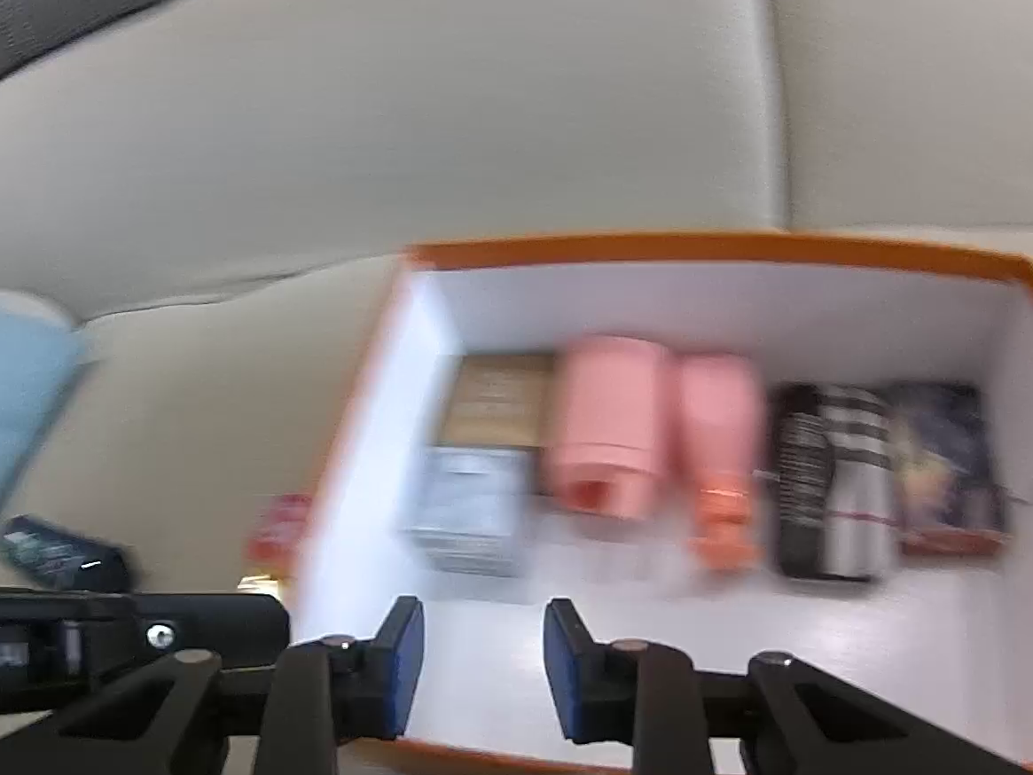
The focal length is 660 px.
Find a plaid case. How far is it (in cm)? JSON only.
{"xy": [834, 480], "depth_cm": 31.6}
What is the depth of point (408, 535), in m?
0.335
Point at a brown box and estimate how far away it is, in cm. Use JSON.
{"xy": [502, 400], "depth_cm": 36.2}
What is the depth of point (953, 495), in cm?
29.2
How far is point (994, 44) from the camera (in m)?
0.309
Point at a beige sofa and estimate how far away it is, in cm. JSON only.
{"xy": [497, 90], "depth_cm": 44.7}
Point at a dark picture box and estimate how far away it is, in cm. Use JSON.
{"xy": [950, 462], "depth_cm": 30.2}
